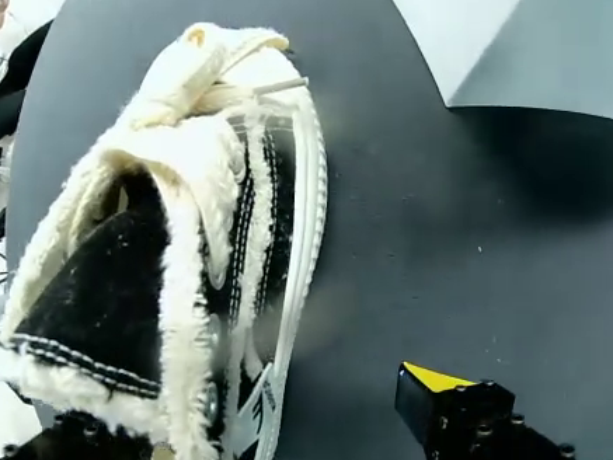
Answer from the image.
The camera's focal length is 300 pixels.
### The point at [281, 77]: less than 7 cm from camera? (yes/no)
no

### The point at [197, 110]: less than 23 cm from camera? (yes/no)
yes

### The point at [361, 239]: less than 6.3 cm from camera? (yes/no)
no

